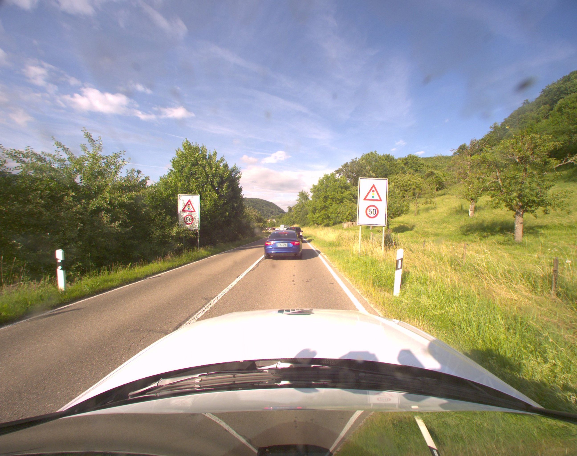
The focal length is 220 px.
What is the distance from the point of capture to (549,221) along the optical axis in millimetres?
12406

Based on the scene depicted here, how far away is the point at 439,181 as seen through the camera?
4276 cm

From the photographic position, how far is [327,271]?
287 inches

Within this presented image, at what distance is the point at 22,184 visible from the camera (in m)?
7.86

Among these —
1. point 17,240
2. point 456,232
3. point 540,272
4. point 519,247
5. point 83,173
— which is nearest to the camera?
point 540,272

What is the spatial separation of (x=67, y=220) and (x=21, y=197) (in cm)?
178

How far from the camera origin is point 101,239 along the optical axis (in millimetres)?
7922

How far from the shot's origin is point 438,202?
3768cm

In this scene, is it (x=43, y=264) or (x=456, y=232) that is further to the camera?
(x=456, y=232)

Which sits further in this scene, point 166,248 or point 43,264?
point 166,248

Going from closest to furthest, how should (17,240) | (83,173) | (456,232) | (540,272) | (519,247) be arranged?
(540,272) < (17,240) < (83,173) < (519,247) < (456,232)

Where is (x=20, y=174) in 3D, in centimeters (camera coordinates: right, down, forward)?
(-1005, -188, 796)

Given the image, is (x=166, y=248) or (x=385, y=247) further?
(x=385, y=247)

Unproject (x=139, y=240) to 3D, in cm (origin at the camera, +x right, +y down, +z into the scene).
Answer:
(-786, 68, 1110)

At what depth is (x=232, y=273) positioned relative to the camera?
7.24 metres

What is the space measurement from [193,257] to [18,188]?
20.5ft

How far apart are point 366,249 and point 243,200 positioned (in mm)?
13250

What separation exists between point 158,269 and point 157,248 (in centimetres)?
308

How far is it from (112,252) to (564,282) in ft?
50.1

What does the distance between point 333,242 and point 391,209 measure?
22.5 feet

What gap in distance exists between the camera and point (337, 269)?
7795 mm

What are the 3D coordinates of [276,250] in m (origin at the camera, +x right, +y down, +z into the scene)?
(-0.71, 1.03, 9.52)

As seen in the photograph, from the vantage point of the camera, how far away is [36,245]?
23.1 ft
